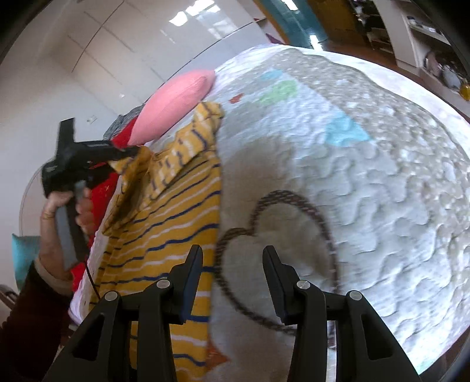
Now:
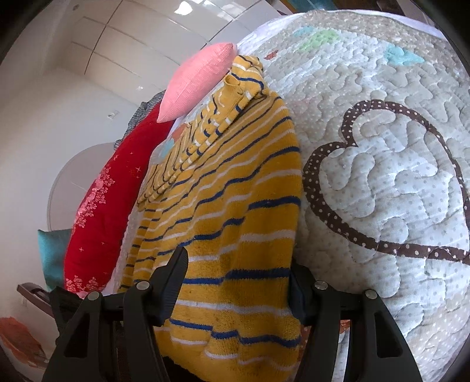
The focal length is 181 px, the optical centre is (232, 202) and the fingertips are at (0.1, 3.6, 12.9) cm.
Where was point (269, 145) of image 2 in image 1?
[201, 216]
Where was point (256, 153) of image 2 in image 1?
[191, 220]
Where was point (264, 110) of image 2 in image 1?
[204, 175]
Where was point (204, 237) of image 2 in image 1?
[149, 279]
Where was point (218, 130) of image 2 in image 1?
[165, 180]
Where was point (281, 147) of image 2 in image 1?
[208, 222]
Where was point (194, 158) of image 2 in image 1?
[148, 202]
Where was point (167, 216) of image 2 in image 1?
[126, 248]
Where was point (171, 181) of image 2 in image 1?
[131, 217]
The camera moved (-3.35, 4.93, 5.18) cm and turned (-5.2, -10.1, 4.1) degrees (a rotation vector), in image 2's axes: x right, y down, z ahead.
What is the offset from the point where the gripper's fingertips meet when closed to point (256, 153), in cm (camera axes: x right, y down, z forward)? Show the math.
Same point in image 1: (191, 220)
Lens distortion: small
With the camera's turn undone = (191, 220) rotated by (5.2, 10.1, -4.1) degrees = (224, 205)
Shift in y = 205 − 153 = 52 px
Pixels from centre = 205 − 202 = 3 px
Depth = (focal length × move down − pixels from centre × move ahead) ÷ shift = (181 × 4.93 − 3 × 5.18) ÷ 52 = (892.33 − 15.54) ÷ 52 = 876.79 ÷ 52 = 16.9 cm
Right of the camera ≈ 2.3 cm
Down from the camera ≈ -4.7 cm
From the fingertips = (right, down, depth) − fingertips = (2.3, -4.7, 16.9) − (0.1, 3.6, 12.9) = (2.2, -8.3, 4.0) cm
Between the fingers? no
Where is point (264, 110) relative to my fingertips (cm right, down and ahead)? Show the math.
Same point in image 1: (204, 175)
Lens distortion: too large to triangulate
Depth ≈ 18.4 cm
Right of the camera ≈ 3.7 cm
Down from the camera ≈ -10.4 cm
From the fingertips = (right, down, depth) − fingertips = (3.7, -10.4, 18.4) − (0.1, 3.6, 12.9) = (3.6, -14.0, 5.5) cm
Between the fingers? no
